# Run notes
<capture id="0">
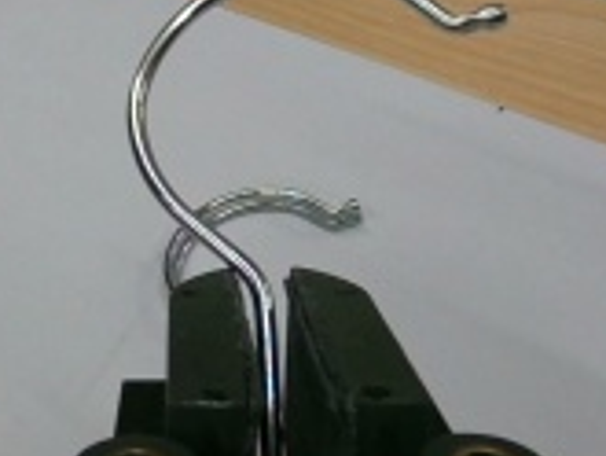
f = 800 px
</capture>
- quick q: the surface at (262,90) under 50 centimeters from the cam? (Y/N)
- Y.
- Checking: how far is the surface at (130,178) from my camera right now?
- 22.8 centimeters.
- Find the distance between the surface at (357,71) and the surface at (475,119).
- 4.0 centimeters.
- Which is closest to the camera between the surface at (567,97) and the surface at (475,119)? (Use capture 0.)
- The surface at (475,119).
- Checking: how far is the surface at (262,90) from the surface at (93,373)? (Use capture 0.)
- 10.9 centimeters.
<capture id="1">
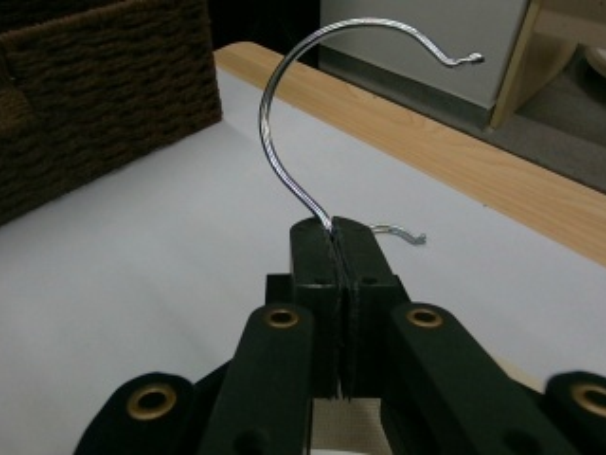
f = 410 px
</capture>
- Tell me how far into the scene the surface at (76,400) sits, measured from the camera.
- 21.0 centimeters.
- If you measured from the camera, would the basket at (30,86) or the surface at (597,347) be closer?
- The surface at (597,347).
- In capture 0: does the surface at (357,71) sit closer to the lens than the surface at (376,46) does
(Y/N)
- Y.
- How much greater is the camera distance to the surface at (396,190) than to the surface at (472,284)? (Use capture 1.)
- 6.0 centimeters.
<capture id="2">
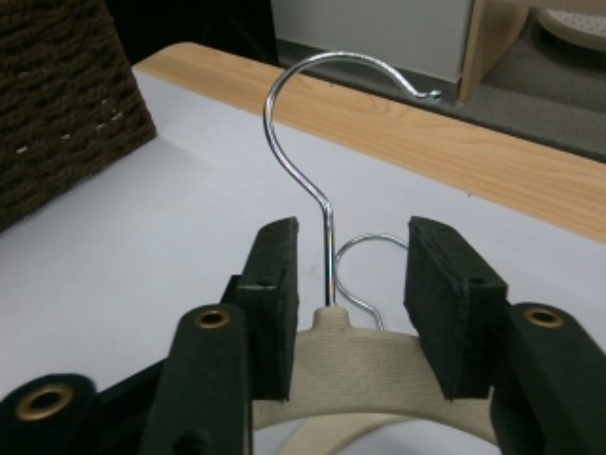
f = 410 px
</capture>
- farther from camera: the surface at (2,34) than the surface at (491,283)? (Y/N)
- Y.
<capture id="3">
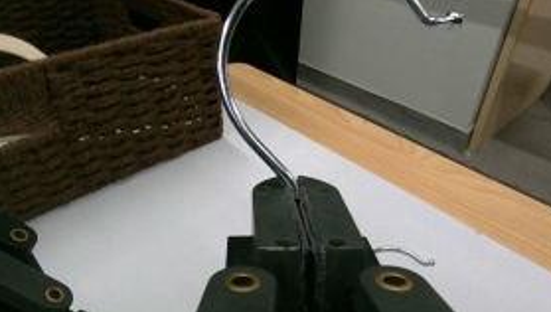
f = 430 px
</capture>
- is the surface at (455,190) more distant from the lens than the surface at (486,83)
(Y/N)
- N.
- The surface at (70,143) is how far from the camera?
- 31.6 centimeters.
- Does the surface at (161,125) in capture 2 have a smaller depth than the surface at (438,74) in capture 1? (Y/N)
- Y.
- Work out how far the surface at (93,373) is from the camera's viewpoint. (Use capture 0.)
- 18.5 centimeters.
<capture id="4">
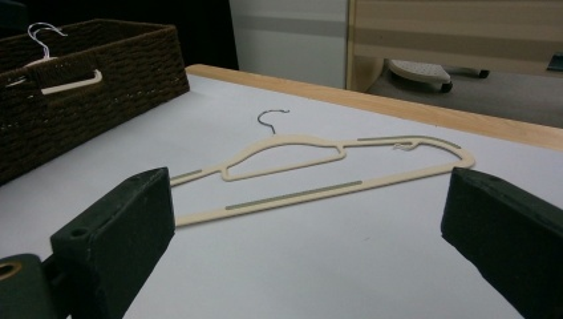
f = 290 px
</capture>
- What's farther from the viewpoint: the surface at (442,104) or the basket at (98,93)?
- The surface at (442,104).
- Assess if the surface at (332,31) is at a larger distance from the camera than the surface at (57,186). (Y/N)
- Y.
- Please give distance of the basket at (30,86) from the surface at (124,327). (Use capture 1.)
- 16.6 centimeters.
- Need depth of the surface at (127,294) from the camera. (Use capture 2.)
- 23.2 centimeters.
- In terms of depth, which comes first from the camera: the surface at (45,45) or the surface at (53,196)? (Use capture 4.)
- The surface at (53,196).
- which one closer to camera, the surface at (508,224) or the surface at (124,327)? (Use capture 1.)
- The surface at (124,327).
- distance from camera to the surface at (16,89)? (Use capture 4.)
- 35.3 centimeters.
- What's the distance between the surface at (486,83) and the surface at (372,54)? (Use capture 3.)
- 39.9 centimeters.
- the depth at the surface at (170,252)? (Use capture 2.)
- 24.8 centimeters.
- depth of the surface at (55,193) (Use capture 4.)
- 34.9 centimeters.
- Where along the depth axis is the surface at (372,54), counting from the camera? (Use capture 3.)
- 157.0 centimeters.
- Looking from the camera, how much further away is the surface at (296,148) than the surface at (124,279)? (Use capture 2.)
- 6.1 centimeters.
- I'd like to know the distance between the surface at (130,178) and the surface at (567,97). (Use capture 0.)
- 14.6 centimeters.
